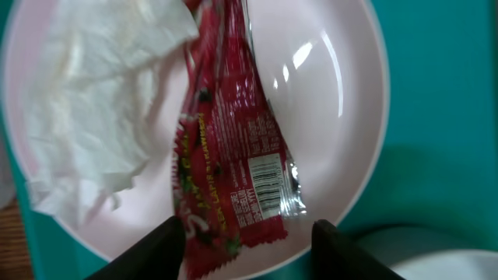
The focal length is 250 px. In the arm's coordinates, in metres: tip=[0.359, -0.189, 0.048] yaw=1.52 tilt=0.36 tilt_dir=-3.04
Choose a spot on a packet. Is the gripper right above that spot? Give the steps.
Packet: pixel (236, 181)
Spot straight below the gripper: (252, 199)
Error right in the image: about -0.008 m
Error up in the image: about 0.010 m
Image right, in the arm's axes = (cos(yaw), sin(yaw)) = (cos(1.52), sin(1.52)) = (0.051, 0.999)
Image up, in the arm's axes = (-sin(yaw), cos(yaw)) = (-0.999, 0.051)
Move = error right * image right + error up * image up = -0.008 * (0.051, 0.999) + 0.010 * (-0.999, 0.051) = (-0.010, -0.007) m
Goal = tip + move = (0.359, -0.189) + (-0.010, -0.007) = (0.349, -0.196) m
Distance to move = sqrt((-0.010)^2 + (-0.007)^2) = 0.012 m
Lined up (within 0.02 m)? 0.012 < 0.02, so yes
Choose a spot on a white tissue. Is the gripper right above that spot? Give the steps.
White tissue: pixel (118, 36)
Spot straight below the gripper: (252, 199)
Error right in the image: about -0.060 m
Error up in the image: about 0.078 m
Image right, in the arm's axes = (cos(yaw), sin(yaw)) = (cos(1.52), sin(1.52)) = (0.051, 0.999)
Image up, in the arm's axes = (-sin(yaw), cos(yaw)) = (-0.999, 0.051)
Move = error right * image right + error up * image up = -0.060 * (0.051, 0.999) + 0.078 * (-0.999, 0.051) = (-0.081, -0.056) m
Goal = tip + move = (0.359, -0.189) + (-0.081, -0.056) = (0.278, -0.245) m
Distance to move = sqrt((-0.081)^2 + (-0.056)^2) = 0.098 m
Lined up (within 0.02 m)? 0.098 >= 0.02, so no
